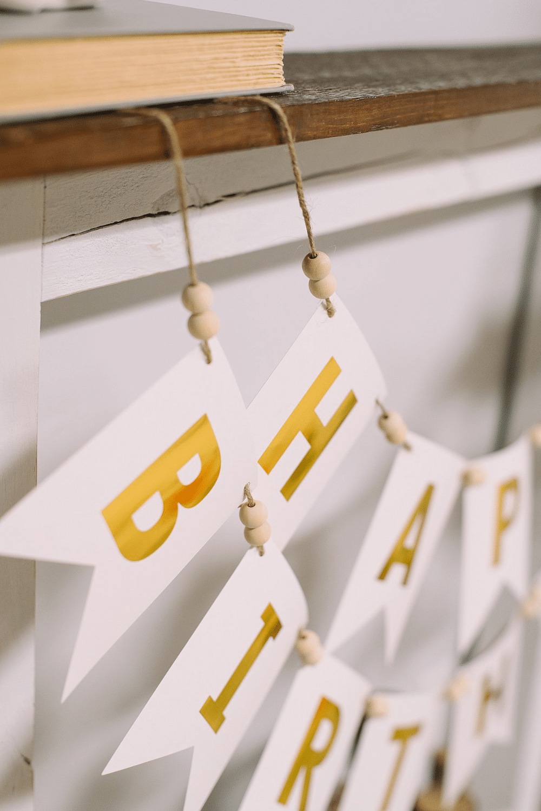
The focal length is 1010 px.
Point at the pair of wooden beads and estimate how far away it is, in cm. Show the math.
Location: (200, 311)
Endpoints: (195, 285), (207, 340)
Apparent size = √((207 - 195)² + (340 - 285)²) = 56 px
Actual size ≈ 2.8 cm
Depth = focal length · actual size / apparent size = 1010 · 2.8 / 56 = 50.5 cm
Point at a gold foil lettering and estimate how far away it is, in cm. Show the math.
Location: (165, 489)
Endpoints: (118, 547), (212, 431)
Apparent size = √((212 - 118)² + (547 - 431)²) = 149 px
Actual size ≈ 7.6 cm
Depth = focal length · actual size / apparent size = 1010 · 7.6 / 149 = 51.5 cm
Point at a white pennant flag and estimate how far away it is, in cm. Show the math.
Location: (311, 415)
Endpoints: (272, 537), (348, 313)
Apparent size = √((348 - 272)² + (537 - 313)²) = 237 px
Actual size ≈ 13.8 cm
Depth = focal length · actual size / apparent size = 1010 · 13.8 / 237 = 58.8 cm
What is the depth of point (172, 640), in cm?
77.9
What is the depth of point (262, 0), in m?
0.65
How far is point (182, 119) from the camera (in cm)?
46.1
